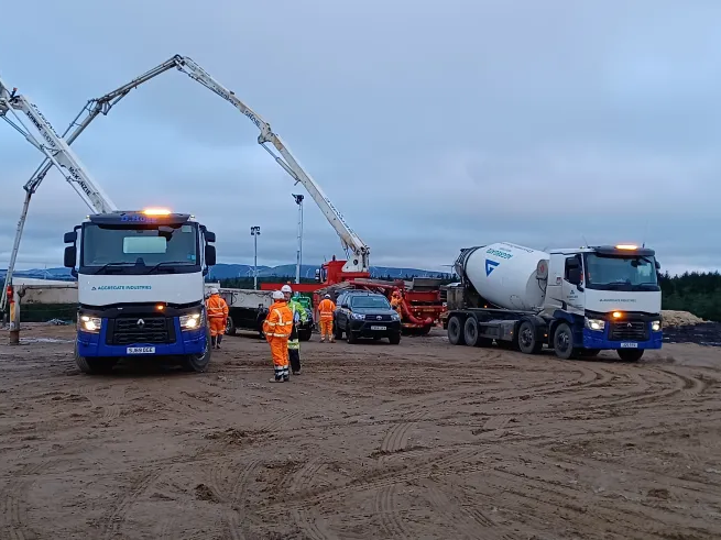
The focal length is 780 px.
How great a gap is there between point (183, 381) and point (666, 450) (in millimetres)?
8402

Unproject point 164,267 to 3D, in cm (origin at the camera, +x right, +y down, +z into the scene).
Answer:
(-349, -4, 1387)

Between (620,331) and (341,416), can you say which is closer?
(341,416)

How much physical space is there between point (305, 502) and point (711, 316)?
159 feet

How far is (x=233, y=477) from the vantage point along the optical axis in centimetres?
737

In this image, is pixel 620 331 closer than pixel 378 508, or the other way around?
pixel 378 508

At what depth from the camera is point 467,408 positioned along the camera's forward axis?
11.7 m

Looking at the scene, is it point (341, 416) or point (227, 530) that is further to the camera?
point (341, 416)

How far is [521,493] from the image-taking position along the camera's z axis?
22.8 feet

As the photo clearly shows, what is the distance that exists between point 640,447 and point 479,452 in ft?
6.34

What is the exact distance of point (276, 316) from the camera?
45.0ft

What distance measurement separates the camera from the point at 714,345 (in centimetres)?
2819

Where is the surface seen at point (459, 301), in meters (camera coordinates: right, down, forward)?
(3.27, 1.06, 26.06)

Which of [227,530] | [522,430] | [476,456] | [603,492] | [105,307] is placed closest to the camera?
[227,530]

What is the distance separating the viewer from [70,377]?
47.7 feet

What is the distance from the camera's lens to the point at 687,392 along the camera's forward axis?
14214 mm

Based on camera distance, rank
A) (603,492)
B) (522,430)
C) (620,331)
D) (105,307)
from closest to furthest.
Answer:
(603,492) < (522,430) < (105,307) < (620,331)

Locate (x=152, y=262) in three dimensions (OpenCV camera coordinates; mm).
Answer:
(-3714, -137, 13898)

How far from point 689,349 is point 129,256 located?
63.9 feet

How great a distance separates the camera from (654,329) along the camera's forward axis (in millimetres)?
19262

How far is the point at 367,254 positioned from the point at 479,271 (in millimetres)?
6671

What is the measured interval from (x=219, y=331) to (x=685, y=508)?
604 inches

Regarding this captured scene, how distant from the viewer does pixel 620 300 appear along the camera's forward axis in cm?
1910
